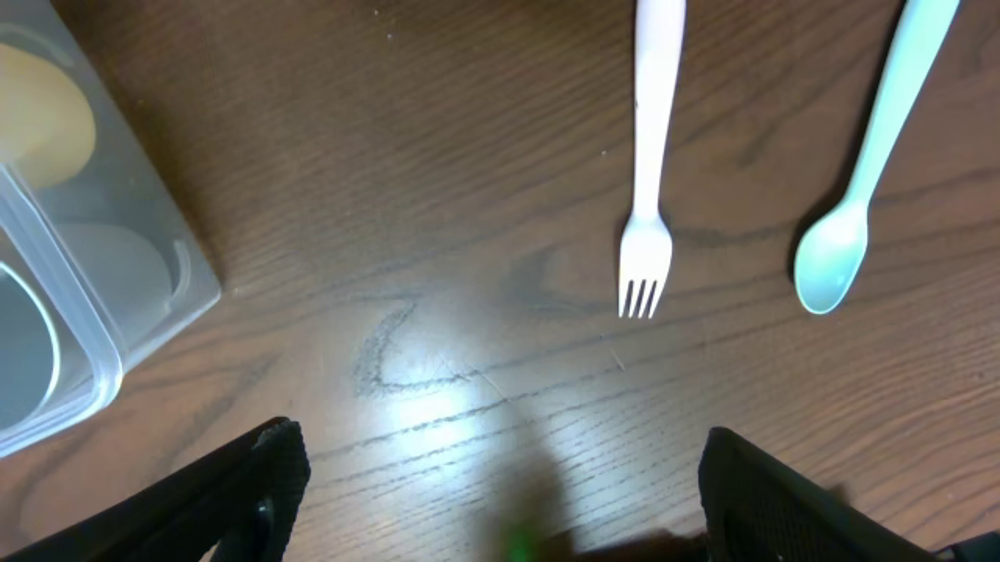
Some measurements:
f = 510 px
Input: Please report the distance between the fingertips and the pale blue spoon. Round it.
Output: roughly 23 centimetres
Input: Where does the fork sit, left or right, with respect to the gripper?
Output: right
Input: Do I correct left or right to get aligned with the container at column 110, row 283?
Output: left
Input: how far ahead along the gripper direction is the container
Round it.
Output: roughly 10 centimetres
